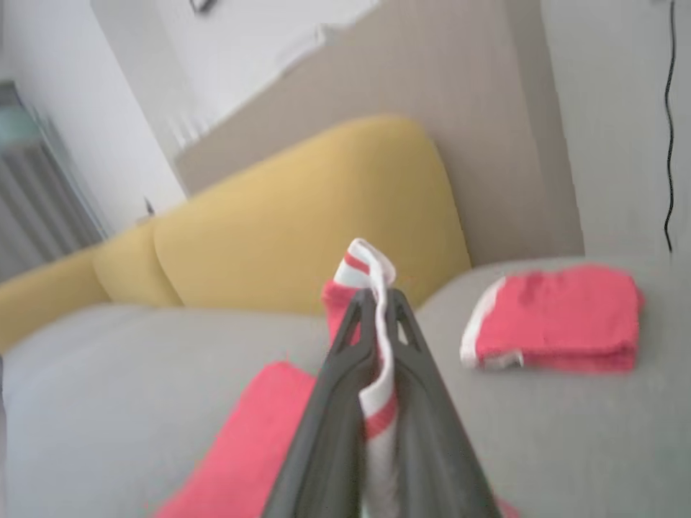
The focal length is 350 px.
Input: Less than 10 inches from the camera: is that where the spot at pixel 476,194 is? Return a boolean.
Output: false
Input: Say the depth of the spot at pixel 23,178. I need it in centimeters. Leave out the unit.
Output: 287.9
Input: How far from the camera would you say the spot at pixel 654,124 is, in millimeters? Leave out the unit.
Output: 684
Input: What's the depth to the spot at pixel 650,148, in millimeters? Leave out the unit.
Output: 706
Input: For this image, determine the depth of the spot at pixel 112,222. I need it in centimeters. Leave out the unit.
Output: 272.9
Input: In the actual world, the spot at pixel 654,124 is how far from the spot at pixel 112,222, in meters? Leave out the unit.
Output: 3.132
